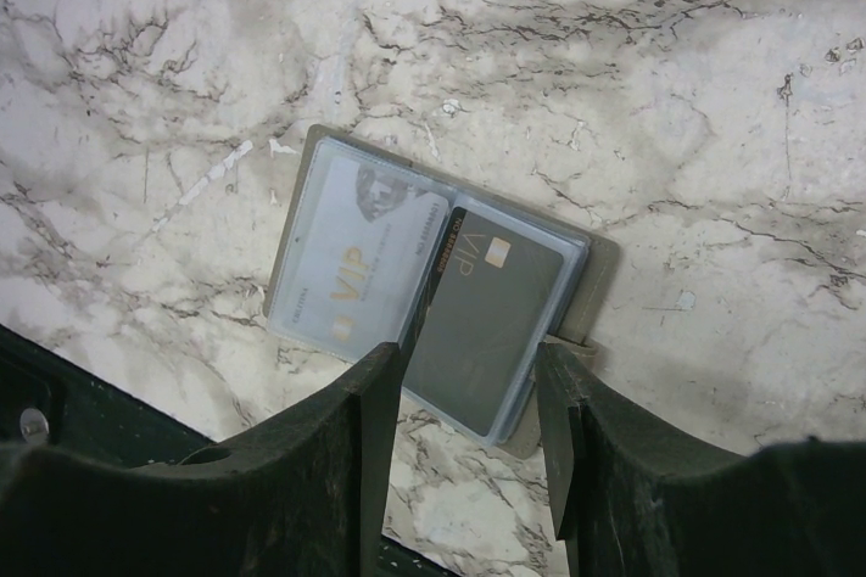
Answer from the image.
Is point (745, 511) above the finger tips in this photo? no
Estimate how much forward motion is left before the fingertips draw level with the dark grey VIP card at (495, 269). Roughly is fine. 6 cm
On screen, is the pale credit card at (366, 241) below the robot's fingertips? no
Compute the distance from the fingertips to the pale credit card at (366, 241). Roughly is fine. 11 cm
